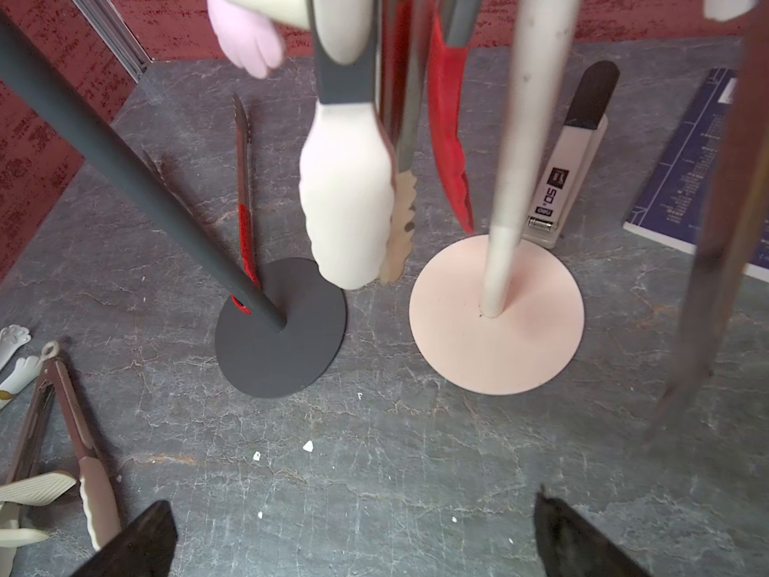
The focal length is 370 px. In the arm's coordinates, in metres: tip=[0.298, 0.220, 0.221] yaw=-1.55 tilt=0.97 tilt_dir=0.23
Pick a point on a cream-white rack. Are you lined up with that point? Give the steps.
Cream-white rack: pixel (510, 162)
Going straight down, the gripper lands at: (434, 521)
Error right in the picture ~ 0.064 m
Error up in the picture ~ 0.135 m
Picture right, in the arm's axes = (cos(yaw), sin(yaw)) = (cos(-1.55), sin(-1.55)) = (0.021, -1.000)
Picture up, in the arm's axes = (-sin(yaw), cos(yaw)) = (1.000, 0.021)
Move = error right * picture right + error up * picture up = 0.064 * (0.021, -1.000) + 0.135 * (1.000, 0.021) = (0.136, -0.061) m
Target = tip + move = (0.298, 0.220) + (0.136, -0.061) = (0.434, 0.159) m
Distance to move = sqrt(0.136**2 + (-0.061)**2) = 0.149 m
Lined up (within 0.02 m)? 0.149 >= 0.02, so no
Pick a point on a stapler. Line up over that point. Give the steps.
Stapler: pixel (567, 162)
Going straight down, the gripper lands at: (434, 521)
Error right in the picture ~ 0.138 m
Error up in the picture ~ 0.250 m
Picture right, in the arm's axes = (cos(yaw), sin(yaw)) = (cos(-1.55), sin(-1.55)) = (0.021, -1.000)
Picture up, in the arm's axes = (-sin(yaw), cos(yaw)) = (1.000, 0.021)
Move = error right * picture right + error up * picture up = 0.138 * (0.021, -1.000) + 0.250 * (1.000, 0.021) = (0.253, -0.133) m
Target = tip + move = (0.298, 0.220) + (0.253, -0.133) = (0.551, 0.087) m
Distance to move = sqrt(0.253**2 + (-0.133)**2) = 0.286 m
Lined up before the move (within 0.02 m)? 0.286 >= 0.02, so no
